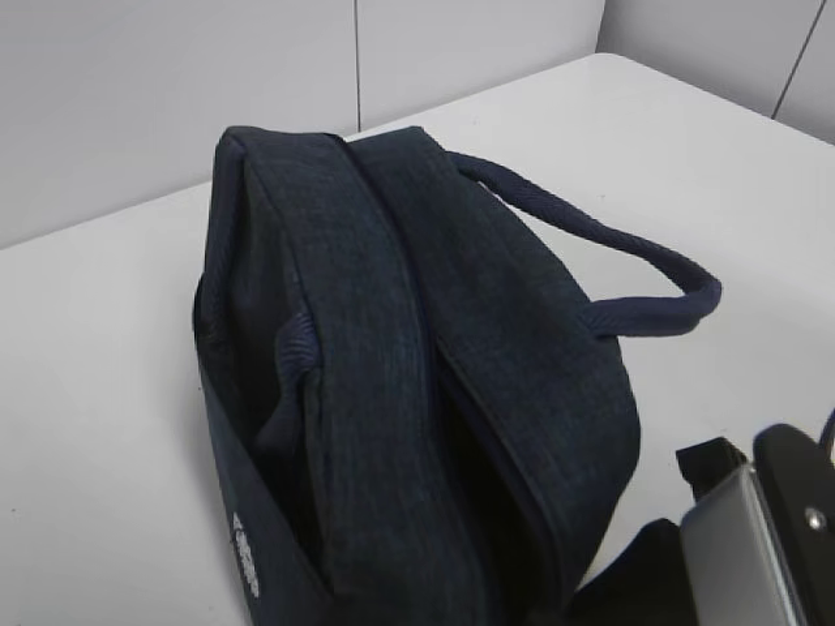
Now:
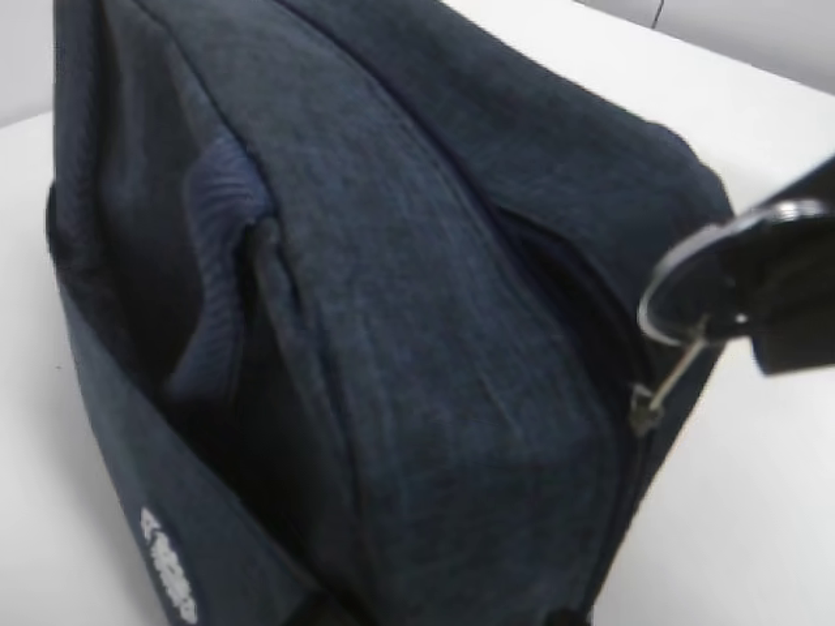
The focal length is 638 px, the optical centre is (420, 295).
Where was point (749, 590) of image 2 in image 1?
out of view
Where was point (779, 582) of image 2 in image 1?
out of view
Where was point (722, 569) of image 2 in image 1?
out of view
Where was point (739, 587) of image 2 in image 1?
out of view
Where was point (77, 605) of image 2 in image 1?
[203, 547]
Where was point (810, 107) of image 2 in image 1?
out of view
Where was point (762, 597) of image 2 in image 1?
out of view
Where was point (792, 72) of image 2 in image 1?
out of view
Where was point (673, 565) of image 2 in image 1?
out of view
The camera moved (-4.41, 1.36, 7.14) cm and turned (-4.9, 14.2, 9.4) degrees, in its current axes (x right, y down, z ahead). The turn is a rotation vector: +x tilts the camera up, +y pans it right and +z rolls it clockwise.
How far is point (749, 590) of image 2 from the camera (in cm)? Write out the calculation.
Match in image 1: out of view, so can't triangulate
Estimated depth ≈ 23.4 cm
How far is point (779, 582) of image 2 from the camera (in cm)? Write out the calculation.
Match in image 1: out of view, so can't triangulate
Estimated depth ≈ 23.8 cm
